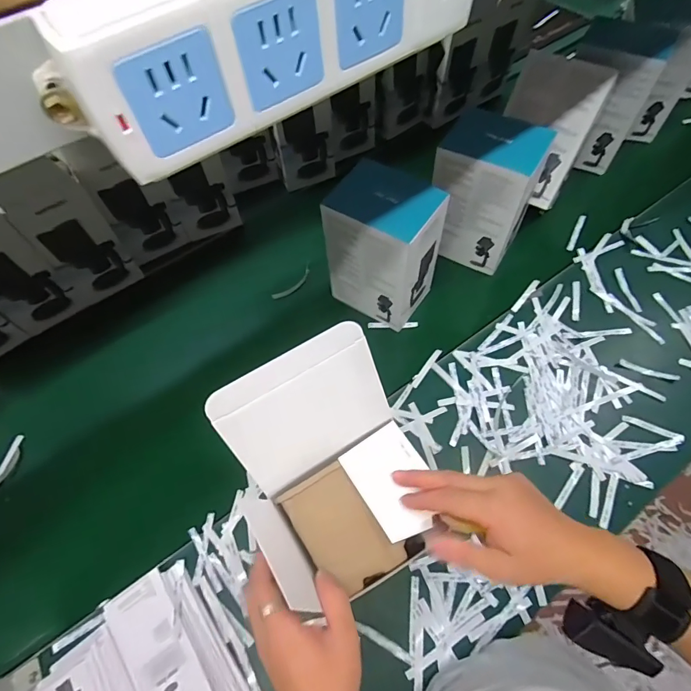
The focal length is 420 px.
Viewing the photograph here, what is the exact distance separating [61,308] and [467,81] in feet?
3.177

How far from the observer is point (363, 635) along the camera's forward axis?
21.06 inches

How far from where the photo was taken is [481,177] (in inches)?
25.42

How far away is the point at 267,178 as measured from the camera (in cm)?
92.9

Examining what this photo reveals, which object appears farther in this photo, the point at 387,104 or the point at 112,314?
the point at 387,104

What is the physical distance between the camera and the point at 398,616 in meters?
0.544

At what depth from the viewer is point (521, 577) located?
332 millimetres

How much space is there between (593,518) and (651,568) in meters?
0.280

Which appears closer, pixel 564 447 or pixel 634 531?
pixel 564 447

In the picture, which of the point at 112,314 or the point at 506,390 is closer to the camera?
the point at 506,390

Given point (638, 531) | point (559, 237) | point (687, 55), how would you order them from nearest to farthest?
point (687, 55) < point (559, 237) < point (638, 531)

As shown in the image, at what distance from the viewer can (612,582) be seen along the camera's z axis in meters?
0.325

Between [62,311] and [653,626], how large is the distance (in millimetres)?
931

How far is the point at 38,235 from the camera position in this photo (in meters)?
0.660

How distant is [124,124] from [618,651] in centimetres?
47.2

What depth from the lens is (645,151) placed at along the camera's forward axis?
3.393 ft

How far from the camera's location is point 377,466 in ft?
1.360

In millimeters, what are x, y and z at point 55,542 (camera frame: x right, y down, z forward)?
(-471, 320, 681)

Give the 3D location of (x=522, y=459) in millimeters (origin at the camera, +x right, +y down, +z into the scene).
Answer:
(266, 171, 627)

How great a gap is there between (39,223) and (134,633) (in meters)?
0.602

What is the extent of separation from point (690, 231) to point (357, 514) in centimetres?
85.9

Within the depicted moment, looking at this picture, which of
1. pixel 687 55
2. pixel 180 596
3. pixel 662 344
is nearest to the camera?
pixel 180 596

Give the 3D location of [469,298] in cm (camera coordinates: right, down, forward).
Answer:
(29.1, -11.1, 97.9)
